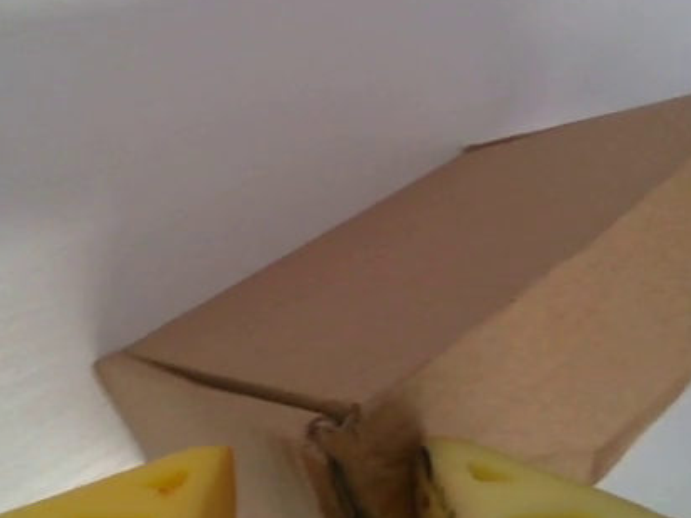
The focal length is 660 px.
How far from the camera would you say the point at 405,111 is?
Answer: That's 0.212 metres.
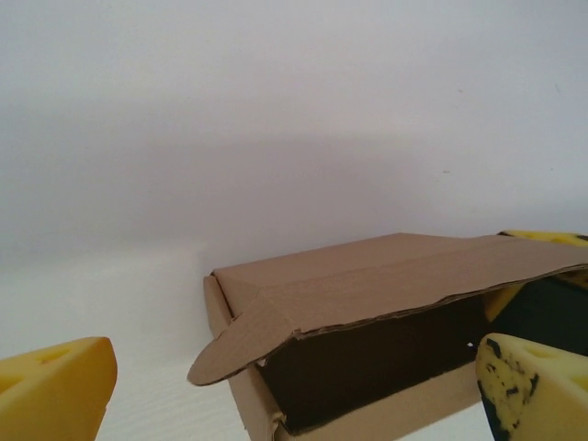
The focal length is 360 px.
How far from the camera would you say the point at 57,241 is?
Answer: That's 0.203 metres.
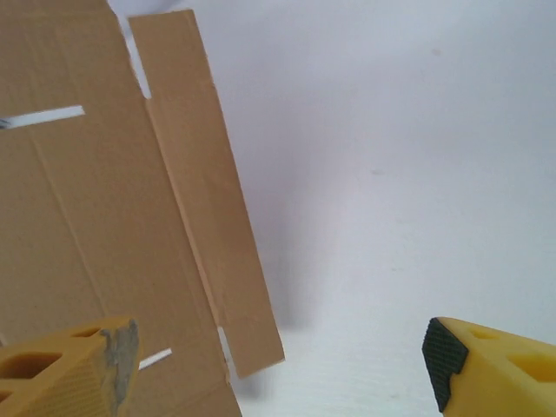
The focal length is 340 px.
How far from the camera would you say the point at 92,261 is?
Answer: That's 0.164 metres.
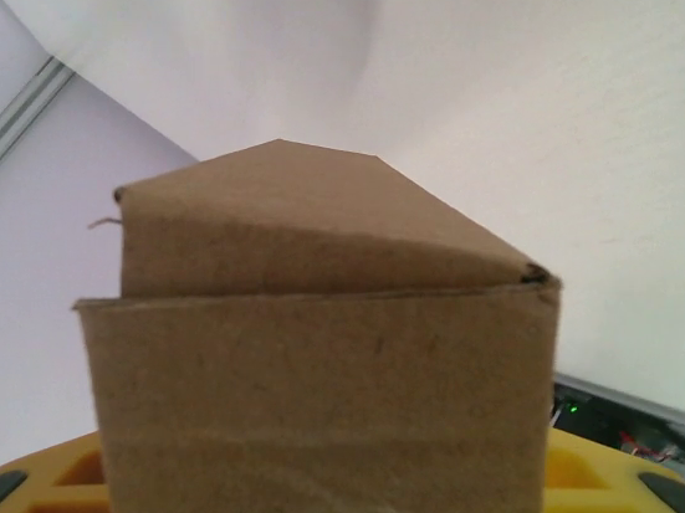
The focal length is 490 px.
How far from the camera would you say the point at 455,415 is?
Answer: That's 0.049 metres.
